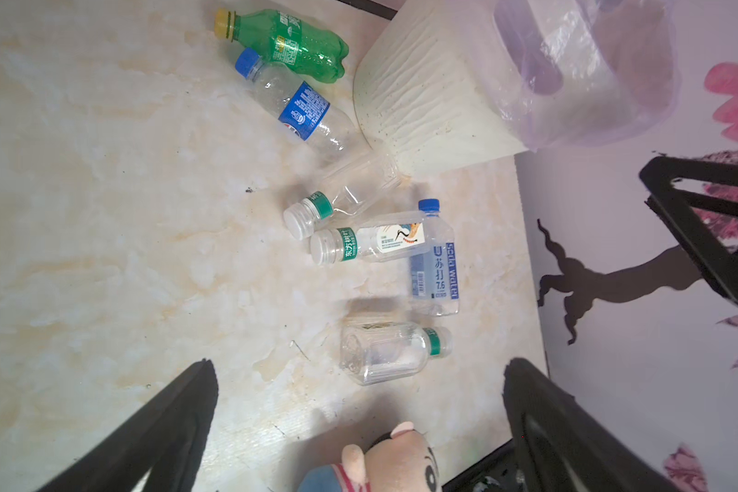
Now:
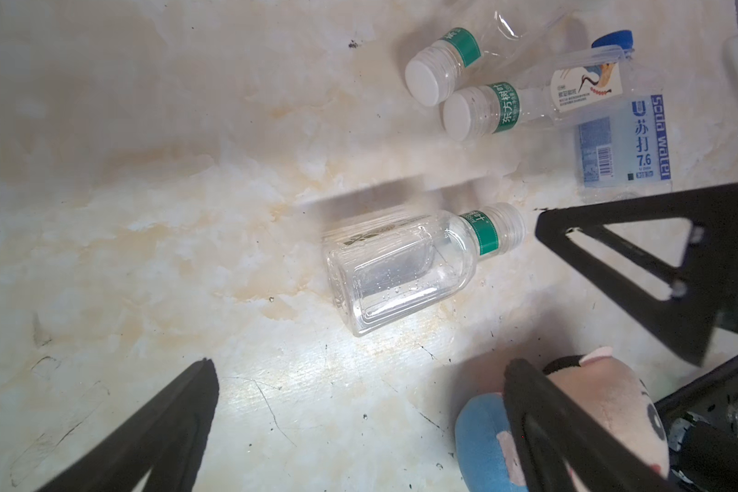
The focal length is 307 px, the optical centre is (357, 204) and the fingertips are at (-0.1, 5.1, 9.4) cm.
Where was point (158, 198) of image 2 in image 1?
[63, 299]
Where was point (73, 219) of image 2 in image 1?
out of view
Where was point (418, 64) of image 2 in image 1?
[289, 214]
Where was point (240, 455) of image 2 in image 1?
out of view
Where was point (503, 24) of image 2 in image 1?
[349, 194]
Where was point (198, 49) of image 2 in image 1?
[125, 187]
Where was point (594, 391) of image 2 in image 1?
[395, 457]
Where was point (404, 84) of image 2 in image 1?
[283, 221]
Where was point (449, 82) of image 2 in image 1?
[310, 227]
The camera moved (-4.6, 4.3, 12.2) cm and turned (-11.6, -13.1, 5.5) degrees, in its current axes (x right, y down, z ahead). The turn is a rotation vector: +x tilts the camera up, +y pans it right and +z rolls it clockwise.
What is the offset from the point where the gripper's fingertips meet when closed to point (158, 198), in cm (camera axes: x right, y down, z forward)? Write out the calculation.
In image 1: (63, 299)
Lens distortion: small, but non-square pixels can throw off triangulation
Estimated depth ≈ 21.8 cm
Right of the camera = (x - centre x) · depth / focal length = (158 - 357) · 21.8 / 307 = -14.1 cm
Down from the camera = (y - centre y) · depth / focal length = (198 - 204) · 21.8 / 307 = -0.4 cm
From the fingertips = (right, down, depth) - fingertips = (-14.1, -0.4, 21.8) - (-0.1, 5.1, 9.4) = (-14.0, -5.5, 12.4) cm
Would the fingertips close on that exact spot? no
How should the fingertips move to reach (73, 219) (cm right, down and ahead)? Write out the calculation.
In image 1: out of view, so can't triangulate
Estimated depth ≈ 20.3 cm
Right of the camera = (x - centre x) · depth / focal length = (73 - 357) · 20.3 / 307 = -18.8 cm
Down from the camera = (y - centre y) · depth / focal length = (219 - 204) · 20.3 / 307 = 1.0 cm
From the fingertips = (right, down, depth) - fingertips = (-18.8, 1.0, 20.3) - (-0.1, 5.1, 9.4) = (-18.7, -4.1, 10.9) cm
Would the fingertips close on that exact spot? no
